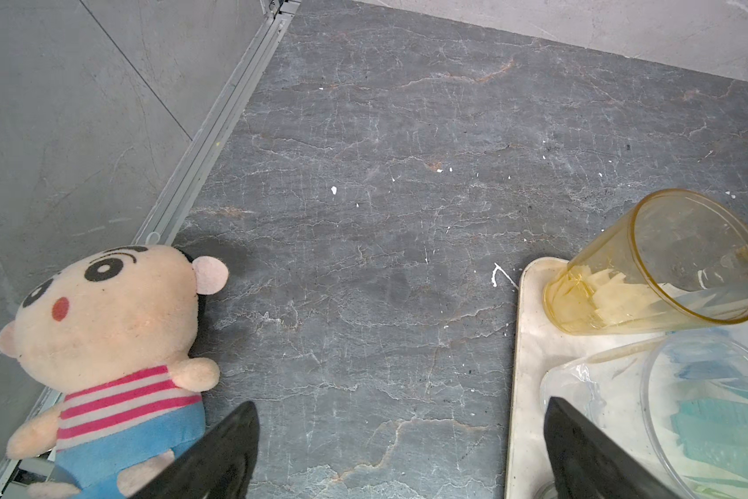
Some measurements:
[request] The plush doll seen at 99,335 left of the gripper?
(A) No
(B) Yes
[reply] B
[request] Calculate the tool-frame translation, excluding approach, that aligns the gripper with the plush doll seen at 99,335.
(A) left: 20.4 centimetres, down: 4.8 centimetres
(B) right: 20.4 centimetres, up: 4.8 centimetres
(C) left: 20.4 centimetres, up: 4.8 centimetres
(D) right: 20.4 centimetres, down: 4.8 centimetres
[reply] A
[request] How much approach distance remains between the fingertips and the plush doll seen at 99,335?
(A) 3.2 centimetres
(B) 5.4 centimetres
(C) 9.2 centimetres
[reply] C
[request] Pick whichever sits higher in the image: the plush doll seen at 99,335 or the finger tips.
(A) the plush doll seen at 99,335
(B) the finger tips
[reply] A
